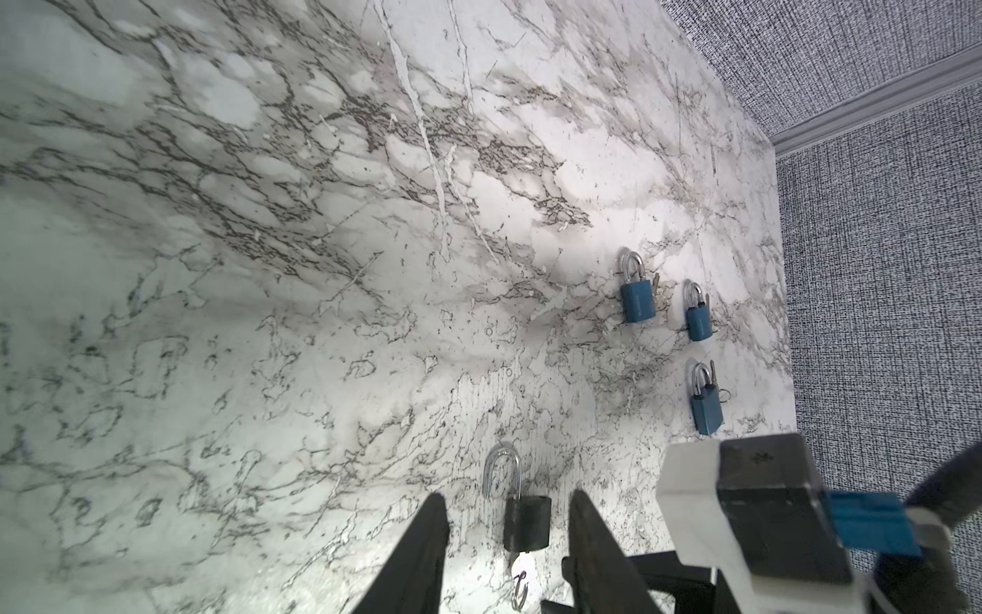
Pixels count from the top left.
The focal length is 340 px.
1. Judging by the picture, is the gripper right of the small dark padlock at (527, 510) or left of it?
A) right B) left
B)
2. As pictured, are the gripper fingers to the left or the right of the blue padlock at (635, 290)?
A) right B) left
B)
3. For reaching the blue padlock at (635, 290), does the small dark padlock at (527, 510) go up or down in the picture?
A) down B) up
B)
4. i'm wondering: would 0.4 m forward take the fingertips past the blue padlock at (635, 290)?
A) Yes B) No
A)
